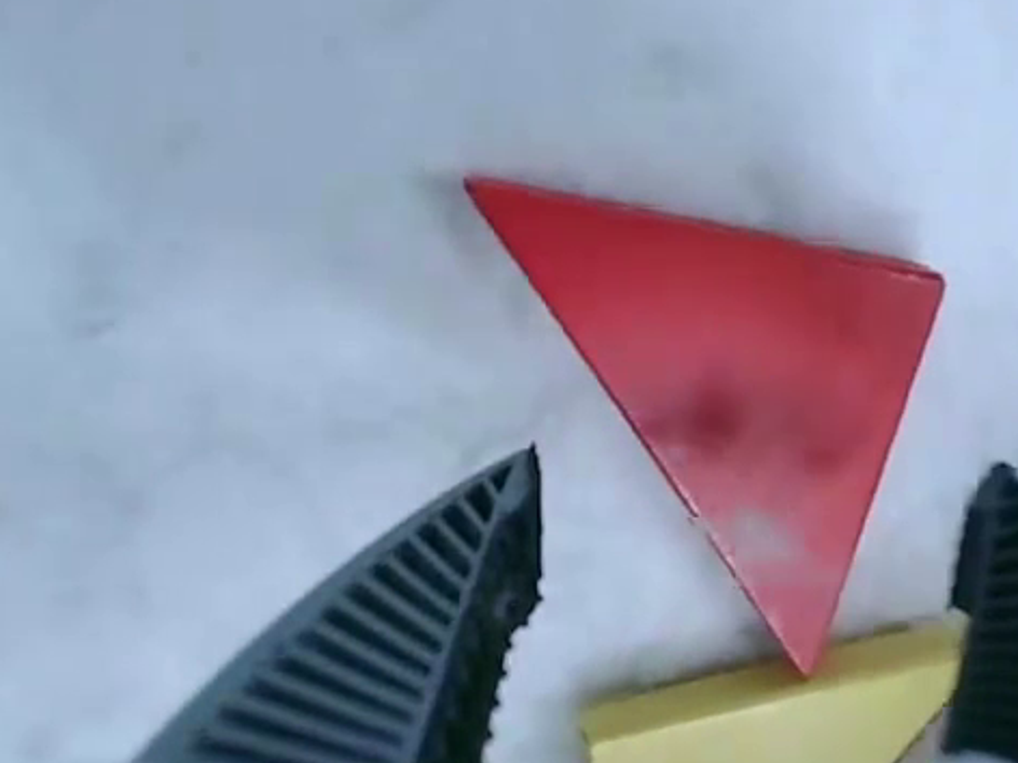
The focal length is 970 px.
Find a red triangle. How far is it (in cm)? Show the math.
Position in the image: (738, 335)
Endpoints: (633, 429), (885, 255)
Apparent size = √((885 − 633)² + (429 − 255)²) = 306 px
Real size ≈ 4.4 cm
Depth = focal length × real size ÷ apparent size = 970 × 4.4 ÷ 306 = 13.9 cm
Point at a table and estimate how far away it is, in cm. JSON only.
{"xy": [234, 9], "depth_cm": 12.3}
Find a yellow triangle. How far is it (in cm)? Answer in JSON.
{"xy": [773, 742], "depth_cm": 15.8}
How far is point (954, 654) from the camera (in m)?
0.16
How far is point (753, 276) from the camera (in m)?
0.14
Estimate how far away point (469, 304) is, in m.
0.14
